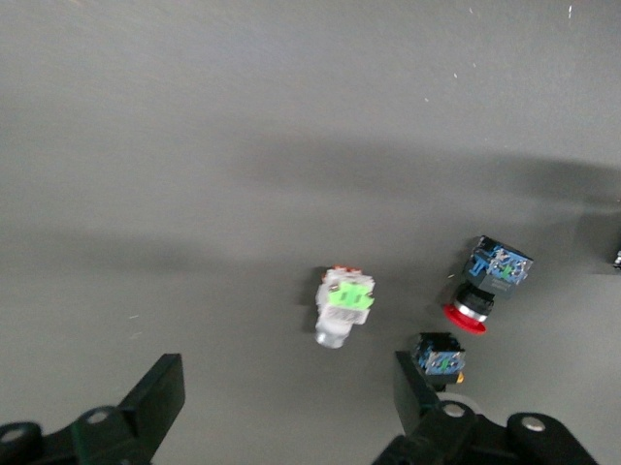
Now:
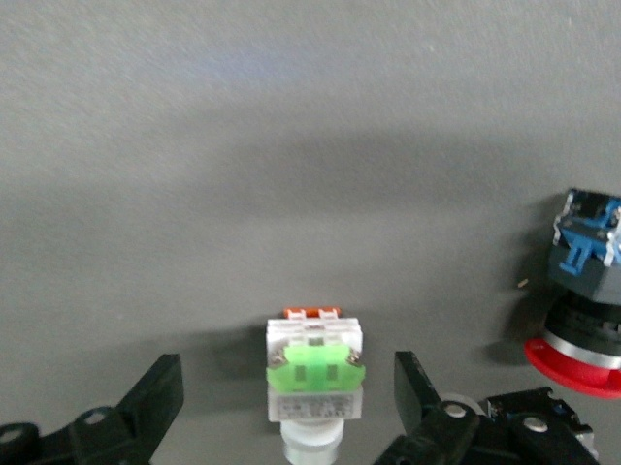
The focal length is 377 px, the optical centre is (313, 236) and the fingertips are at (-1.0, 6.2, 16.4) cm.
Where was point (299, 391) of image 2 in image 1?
[340, 305]
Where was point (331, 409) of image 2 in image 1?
[351, 317]
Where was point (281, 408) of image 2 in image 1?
[328, 312]
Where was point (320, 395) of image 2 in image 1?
[349, 309]
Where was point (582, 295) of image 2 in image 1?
[475, 286]
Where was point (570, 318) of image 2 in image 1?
[468, 295]
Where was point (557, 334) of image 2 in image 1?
[460, 302]
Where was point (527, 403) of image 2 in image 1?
[438, 337]
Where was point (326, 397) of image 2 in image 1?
[351, 310]
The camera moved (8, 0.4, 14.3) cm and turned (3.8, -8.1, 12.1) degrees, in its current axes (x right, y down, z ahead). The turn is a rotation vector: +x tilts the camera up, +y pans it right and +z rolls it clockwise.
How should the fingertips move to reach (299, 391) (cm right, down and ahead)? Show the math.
Same point in image 1: (340, 305)
Lens distortion: small
Corrected for the turn = (340, 305) rotated by (-3.8, 8.1, -12.1) degrees = (412, 320)
Parallax in x = 412 - 299 = 113 px
Pixels from centre = 412 - 313 = 99 px
Depth = (focal length * move right - pixels from centre * move ahead) / parallax = (377 * 8 - 99 * 14.3) / 113 = (3016 - 1415.7) / 113 = 1600.3 / 113 = 14.2 cm
Right of the camera = (x - centre x) * depth / focal length = (299 - 313) * 14.2 / 377 = -0.5 cm
Down from the camera = (y - centre y) * depth / focal length = (391 - 236) * 14.2 / 377 = 5.8 cm
From the fingertips = (right, down, depth) - fingertips = (-0.5, 5.8, 14.2) - (-1.0, 6.2, 16.4) = (0.5, -0.4, -2.2) cm
Between the fingers? yes
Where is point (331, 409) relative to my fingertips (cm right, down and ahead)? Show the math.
Same point in image 1: (351, 317)
Lens distortion: small
Corrected for the turn = (351, 317) rotated by (-3.8, 8.1, -12.1) degrees = (426, 330)
Parallax in x = 426 - 331 = 95 px
Pixels from centre = 426 - 313 = 113 px
Depth = (focal length * move right - pixels from centre * move ahead) / parallax = (377 * 8 - 113 * 14.3) / 95 = (3016 - 1615.9) / 95 = 1400.1 / 95 = 14.7 cm
Right of the camera = (x - centre x) * depth / focal length = (331 - 313) * 14.7 / 377 = 0.7 cm
Down from the camera = (y - centre y) * depth / focal length = (409 - 236) * 14.7 / 377 = 6.7 cm
From the fingertips = (right, down, depth) - fingertips = (0.7, 6.7, 14.7) - (-1.0, 6.2, 16.4) = (1.7, 0.5, -1.7) cm
Between the fingers? yes
